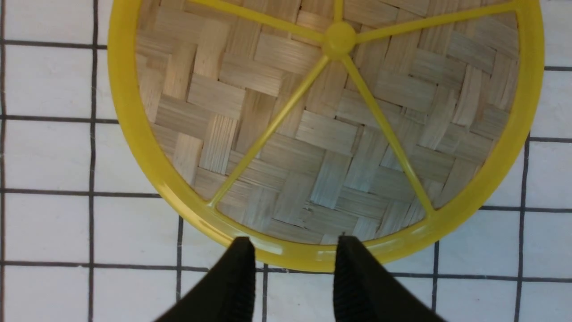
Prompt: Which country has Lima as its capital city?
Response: Lima is the capital of Peru.

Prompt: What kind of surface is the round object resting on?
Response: A white surface with a dark grid

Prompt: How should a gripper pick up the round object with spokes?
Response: It should grip the outer rim gently and avoid pressing on the thin spokes or the woven strips.

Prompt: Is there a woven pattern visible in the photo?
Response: Yes, a woven pattern of flat strips is visible.

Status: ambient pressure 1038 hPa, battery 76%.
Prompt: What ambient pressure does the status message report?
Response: The reported ambient pressure is 1038 hPa.

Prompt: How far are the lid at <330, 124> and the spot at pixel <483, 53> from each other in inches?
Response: 3.3 inches

